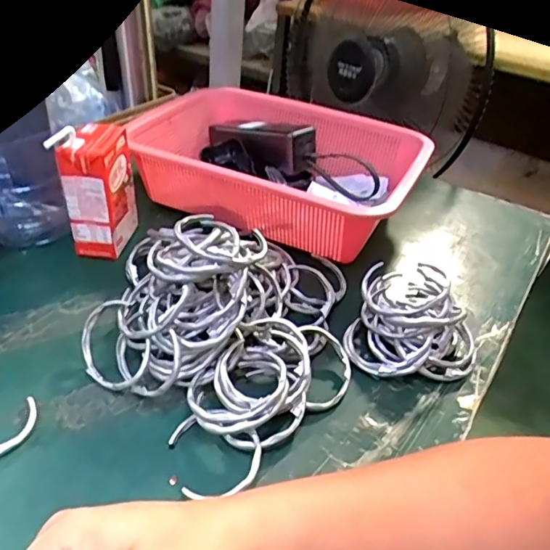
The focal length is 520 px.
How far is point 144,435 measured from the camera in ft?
1.13

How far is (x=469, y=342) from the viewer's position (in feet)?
1.41

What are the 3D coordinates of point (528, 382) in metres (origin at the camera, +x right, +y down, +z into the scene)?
(0.674, 0.285, 1.389)

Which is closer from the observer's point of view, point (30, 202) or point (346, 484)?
point (346, 484)

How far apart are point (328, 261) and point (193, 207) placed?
6.11 inches

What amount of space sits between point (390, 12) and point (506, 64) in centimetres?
76.8

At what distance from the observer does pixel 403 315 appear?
402 millimetres

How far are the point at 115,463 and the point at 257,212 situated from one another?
0.27m

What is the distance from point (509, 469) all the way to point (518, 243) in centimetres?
35.0

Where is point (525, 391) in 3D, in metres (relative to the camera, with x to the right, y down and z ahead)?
(0.665, 0.309, 1.387)

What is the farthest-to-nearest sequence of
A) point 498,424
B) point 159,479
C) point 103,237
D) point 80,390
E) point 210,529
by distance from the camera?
point 498,424 → point 103,237 → point 80,390 → point 159,479 → point 210,529

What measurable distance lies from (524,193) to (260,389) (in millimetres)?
2099

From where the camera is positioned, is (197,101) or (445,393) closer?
(445,393)

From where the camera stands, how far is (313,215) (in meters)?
0.47

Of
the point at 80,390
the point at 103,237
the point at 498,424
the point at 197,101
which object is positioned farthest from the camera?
the point at 498,424

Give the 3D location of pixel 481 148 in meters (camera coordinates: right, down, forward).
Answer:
(0.782, -0.480, 1.979)

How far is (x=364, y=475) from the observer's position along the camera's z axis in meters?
0.27

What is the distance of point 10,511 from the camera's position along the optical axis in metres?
0.30

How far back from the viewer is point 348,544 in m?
0.23

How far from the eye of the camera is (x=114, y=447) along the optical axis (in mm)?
337

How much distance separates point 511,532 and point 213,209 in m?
0.38

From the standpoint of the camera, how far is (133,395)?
0.37 metres

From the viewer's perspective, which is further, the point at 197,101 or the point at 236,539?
the point at 197,101
